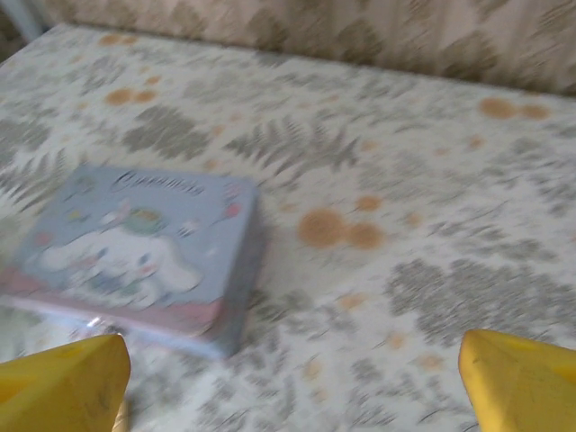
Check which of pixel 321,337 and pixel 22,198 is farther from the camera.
pixel 22,198
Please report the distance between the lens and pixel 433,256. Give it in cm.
31.4
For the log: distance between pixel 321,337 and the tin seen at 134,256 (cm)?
15.7
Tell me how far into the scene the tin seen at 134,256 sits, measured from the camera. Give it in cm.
25.4
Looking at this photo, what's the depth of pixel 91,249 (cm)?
26.2
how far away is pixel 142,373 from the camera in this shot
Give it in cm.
27.8
